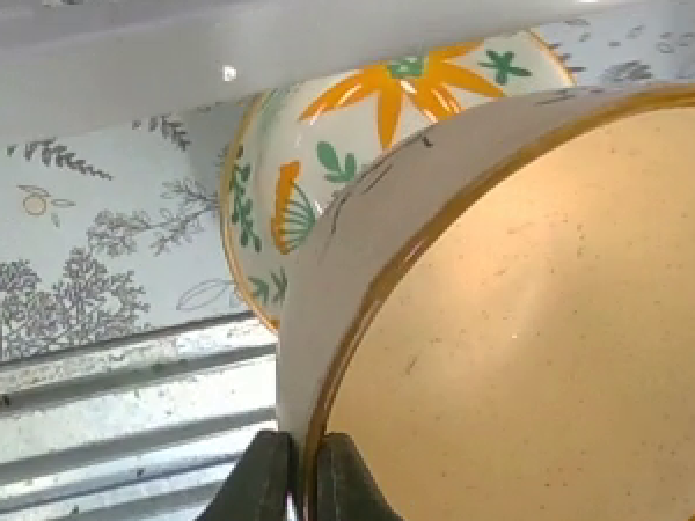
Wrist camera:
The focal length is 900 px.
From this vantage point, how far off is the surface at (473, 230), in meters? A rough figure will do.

0.20 meters

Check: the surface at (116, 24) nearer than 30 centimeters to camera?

Yes

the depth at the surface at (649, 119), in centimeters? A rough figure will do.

16 centimeters

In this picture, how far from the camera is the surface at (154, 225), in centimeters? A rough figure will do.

33 centimeters

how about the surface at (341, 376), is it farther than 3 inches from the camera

Yes

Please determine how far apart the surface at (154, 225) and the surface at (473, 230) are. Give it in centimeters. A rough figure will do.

17 centimeters

